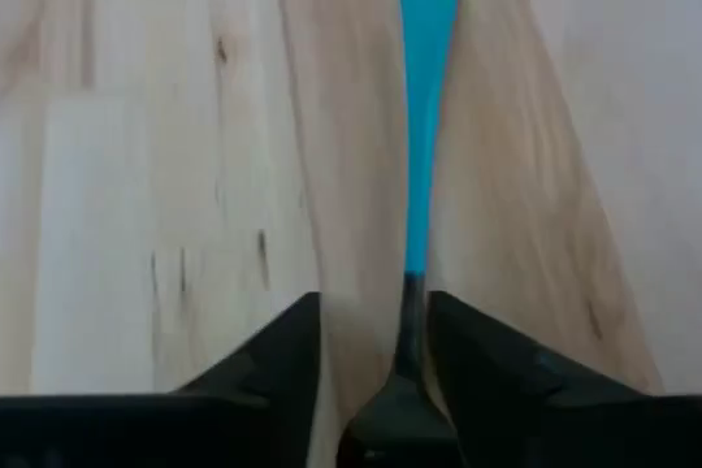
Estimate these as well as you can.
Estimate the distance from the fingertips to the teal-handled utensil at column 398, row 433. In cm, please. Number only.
2.9
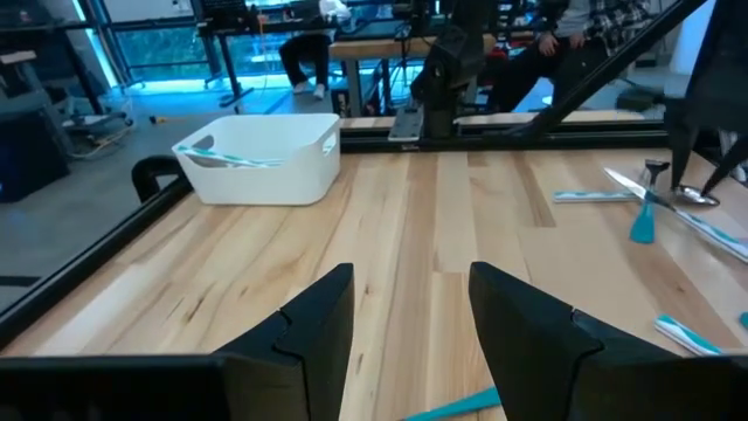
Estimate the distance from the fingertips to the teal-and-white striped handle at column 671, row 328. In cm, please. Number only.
26.8
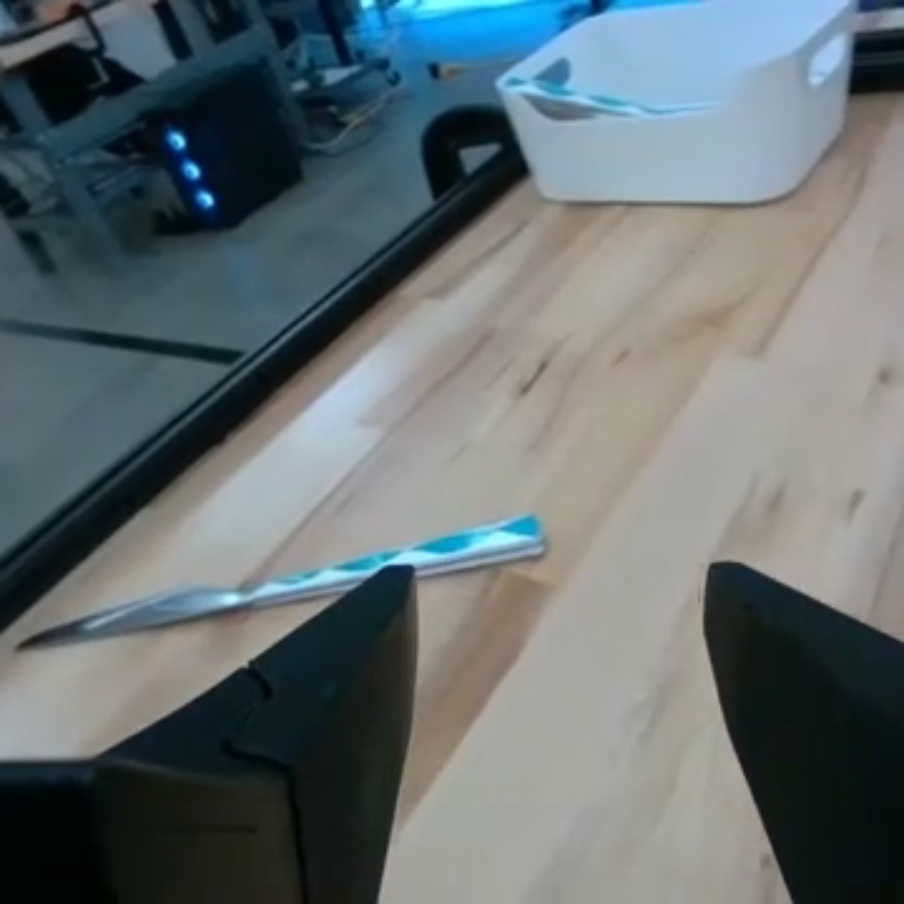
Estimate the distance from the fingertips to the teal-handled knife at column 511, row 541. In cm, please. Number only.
20.3
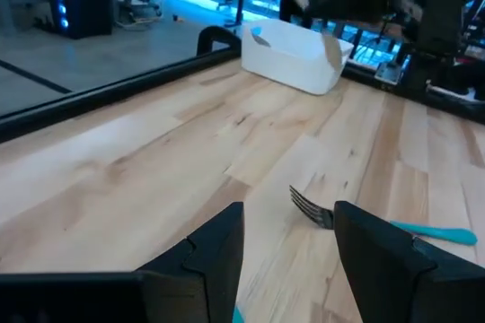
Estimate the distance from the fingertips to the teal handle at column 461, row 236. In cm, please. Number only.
27.3
